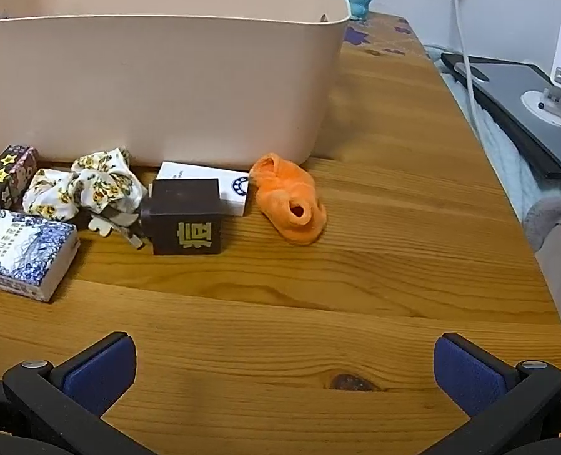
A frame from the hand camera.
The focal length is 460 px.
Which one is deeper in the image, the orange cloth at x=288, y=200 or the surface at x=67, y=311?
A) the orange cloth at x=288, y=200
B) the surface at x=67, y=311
A
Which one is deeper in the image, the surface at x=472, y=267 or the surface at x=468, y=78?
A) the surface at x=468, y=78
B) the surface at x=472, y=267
A
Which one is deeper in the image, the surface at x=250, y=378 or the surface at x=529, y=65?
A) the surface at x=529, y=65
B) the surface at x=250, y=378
A
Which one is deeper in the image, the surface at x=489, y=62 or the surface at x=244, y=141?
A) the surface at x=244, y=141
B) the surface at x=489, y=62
B
